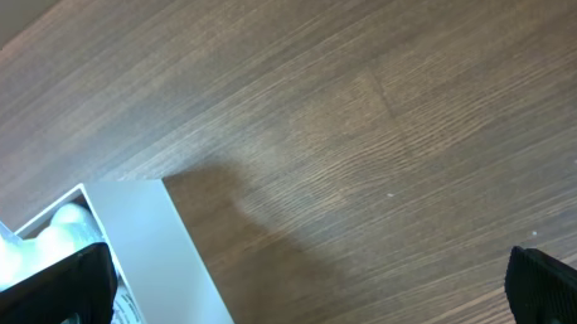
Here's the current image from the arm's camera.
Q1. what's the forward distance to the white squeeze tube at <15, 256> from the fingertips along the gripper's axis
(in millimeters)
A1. 138

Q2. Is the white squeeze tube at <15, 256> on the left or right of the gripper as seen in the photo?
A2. left

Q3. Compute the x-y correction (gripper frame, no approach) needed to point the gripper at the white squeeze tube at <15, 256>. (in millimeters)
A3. 210 to the left / 132 down

